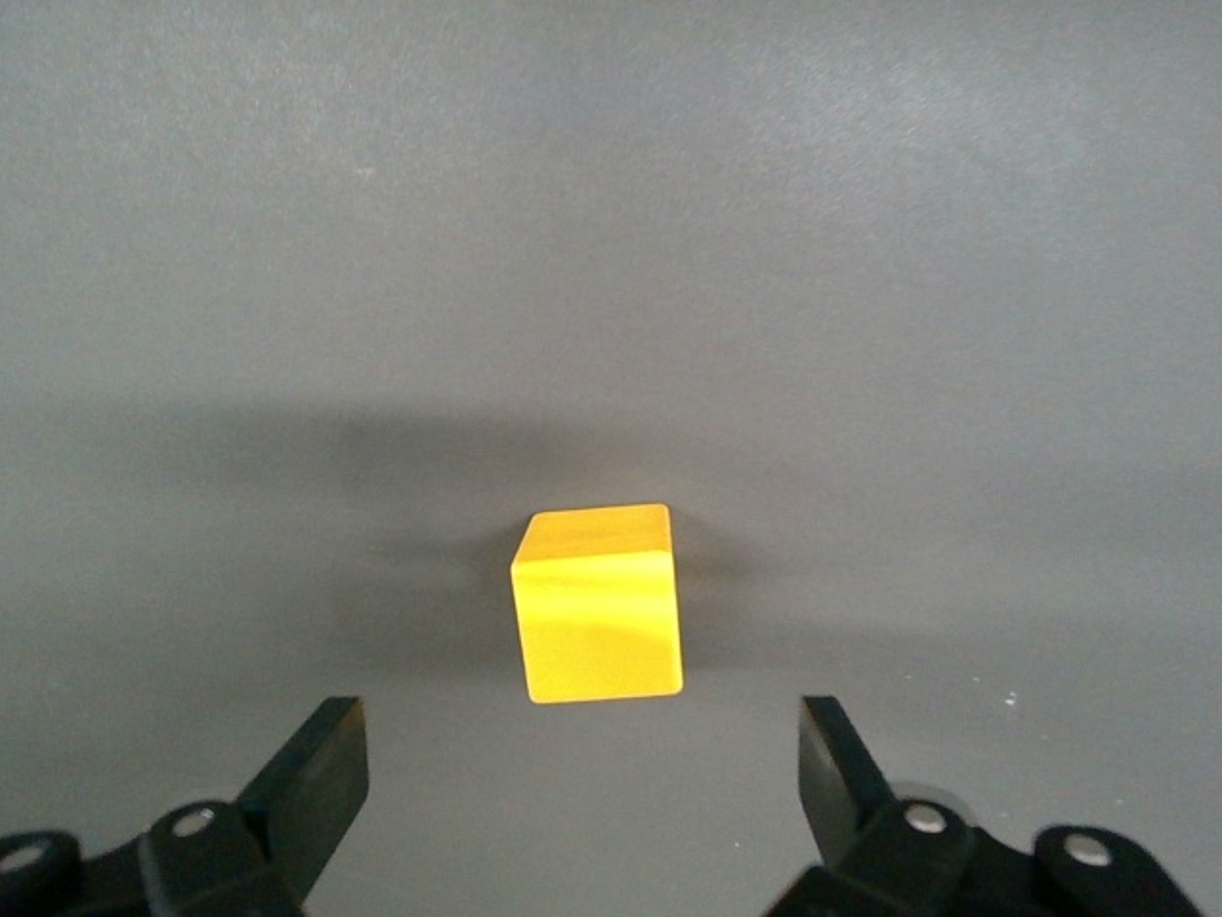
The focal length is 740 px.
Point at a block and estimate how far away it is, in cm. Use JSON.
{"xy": [602, 604], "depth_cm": 22.7}
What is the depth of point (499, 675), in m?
0.29
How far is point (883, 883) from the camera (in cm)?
8.8
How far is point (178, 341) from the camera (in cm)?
26.1
